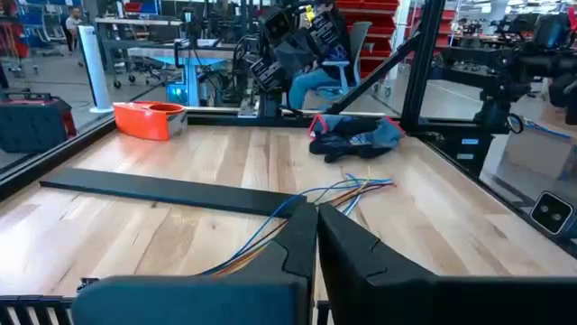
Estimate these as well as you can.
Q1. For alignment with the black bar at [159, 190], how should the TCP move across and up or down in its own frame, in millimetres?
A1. Left 209 millimetres and down 128 millimetres.

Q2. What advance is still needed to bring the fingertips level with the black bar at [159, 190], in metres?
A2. 0.300 metres.

